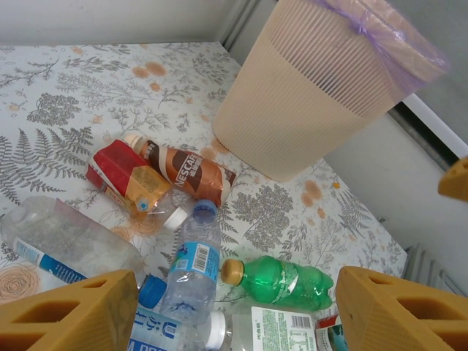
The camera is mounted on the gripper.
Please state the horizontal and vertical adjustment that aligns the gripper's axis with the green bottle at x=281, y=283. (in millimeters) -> 59 mm to the right; 201 mm down
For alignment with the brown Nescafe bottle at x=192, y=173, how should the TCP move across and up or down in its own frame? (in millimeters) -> 57 mm to the left; 93 mm down
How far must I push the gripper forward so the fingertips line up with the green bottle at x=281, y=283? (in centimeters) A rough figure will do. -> 20 cm
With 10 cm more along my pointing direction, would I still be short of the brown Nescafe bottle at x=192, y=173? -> yes
